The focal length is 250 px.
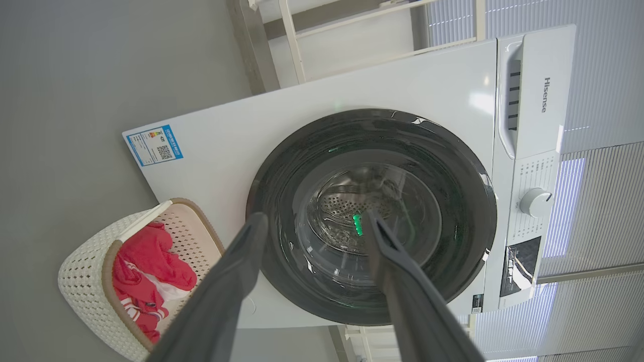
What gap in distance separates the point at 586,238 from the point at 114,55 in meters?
2.077

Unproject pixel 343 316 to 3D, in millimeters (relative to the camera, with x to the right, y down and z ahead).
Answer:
(53, 317, 551)

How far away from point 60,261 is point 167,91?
428 mm

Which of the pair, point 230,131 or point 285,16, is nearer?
point 230,131

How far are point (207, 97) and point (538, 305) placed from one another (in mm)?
2069

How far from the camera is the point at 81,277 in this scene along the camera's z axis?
0.330 m

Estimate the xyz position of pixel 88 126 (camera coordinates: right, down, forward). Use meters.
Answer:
(-0.407, -0.084, 0.424)

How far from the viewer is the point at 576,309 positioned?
1414 mm

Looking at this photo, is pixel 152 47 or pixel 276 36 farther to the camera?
pixel 276 36

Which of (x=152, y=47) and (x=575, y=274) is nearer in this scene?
(x=152, y=47)

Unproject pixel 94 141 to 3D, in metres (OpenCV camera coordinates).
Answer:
(-0.401, -0.059, 0.432)

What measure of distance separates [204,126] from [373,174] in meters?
0.323

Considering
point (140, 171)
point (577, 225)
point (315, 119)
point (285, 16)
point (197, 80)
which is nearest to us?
point (315, 119)

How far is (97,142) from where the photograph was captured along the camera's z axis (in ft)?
1.431

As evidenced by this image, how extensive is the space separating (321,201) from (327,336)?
4.468 feet

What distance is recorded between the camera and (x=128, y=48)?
52.2cm

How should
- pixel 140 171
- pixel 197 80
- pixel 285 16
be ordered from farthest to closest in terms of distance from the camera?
pixel 285 16
pixel 197 80
pixel 140 171

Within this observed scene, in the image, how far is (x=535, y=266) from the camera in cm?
49.3

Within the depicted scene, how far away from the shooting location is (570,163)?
1.109 metres

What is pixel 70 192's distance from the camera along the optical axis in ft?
1.252

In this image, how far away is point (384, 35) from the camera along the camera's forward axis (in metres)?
1.038

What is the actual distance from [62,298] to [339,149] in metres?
0.483

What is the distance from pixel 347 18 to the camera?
3.317ft
